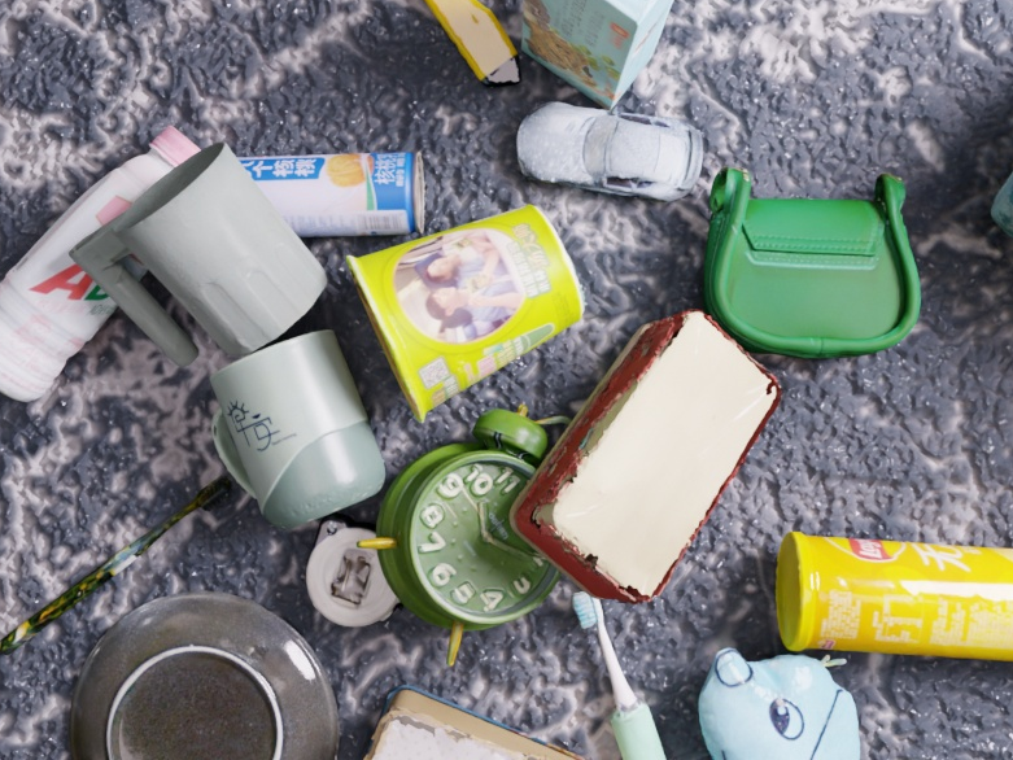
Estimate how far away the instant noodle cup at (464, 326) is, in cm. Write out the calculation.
Edges: (379, 341), (569, 256)
Actual size: about 12.9 cm
Size in pixels = sqrt((569 - 379)^2 + (341 - 256)^2) = 208 px
Focal length: about 1190 px
Depth = focal length * actual size / size in pixels = 1190 * 12.9 / 208 = 73.8 cm
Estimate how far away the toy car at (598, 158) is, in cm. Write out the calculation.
Edges: (517, 137), (702, 165)
Actual size: about 12.2 cm
Size in pixels = sqrt((702 - 517)^2 + (165 - 137)^2) = 187 px
Depth = focal length * actual size / size in pixels = 1190 * 12.2 / 187 = 77.6 cm
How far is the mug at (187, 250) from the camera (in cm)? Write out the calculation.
Edges: (145, 191), (267, 345)
Actual size: about 11.9 cm
Size in pixels = sqrt((267 - 145)^2 + (345 - 191)^2) = 196 px
Depth = focal length * actual size / size in pixels = 1190 * 11.9 / 196 = 72.2 cm
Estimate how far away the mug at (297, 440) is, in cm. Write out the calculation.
Edges: (258, 350), (325, 516)
Actual size: about 11.3 cm
Size in pixels = sqrt((325 - 258)^2 + (516 - 350)^2) = 179 px
Depth = focal length * actual size / size in pixels = 1190 * 11.3 / 179 = 75.1 cm
